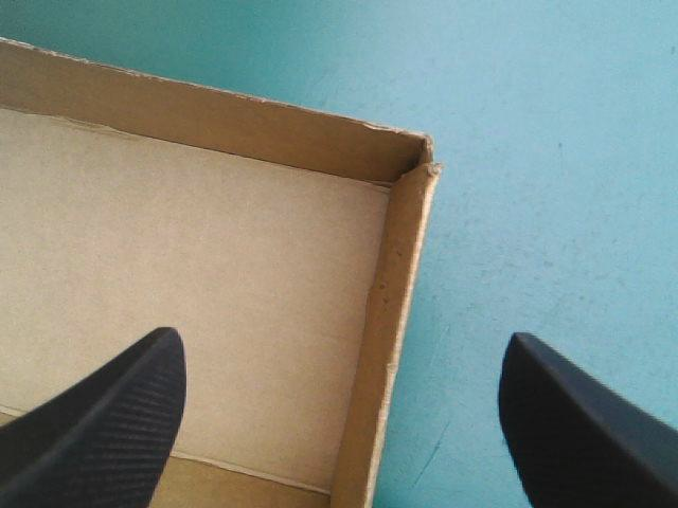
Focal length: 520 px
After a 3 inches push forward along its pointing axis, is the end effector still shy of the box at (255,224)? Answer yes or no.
Yes
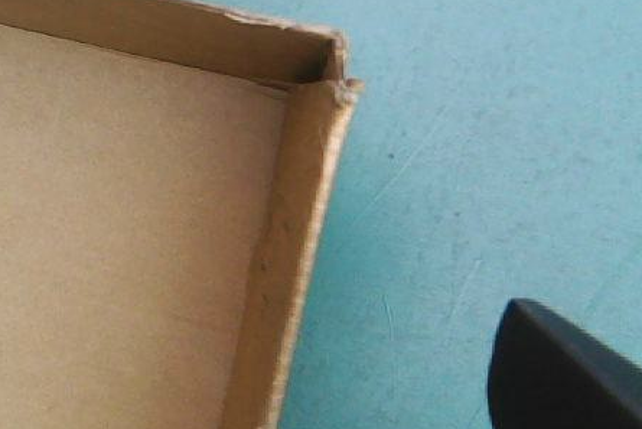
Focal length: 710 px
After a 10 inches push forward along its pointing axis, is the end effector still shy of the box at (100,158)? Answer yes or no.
No
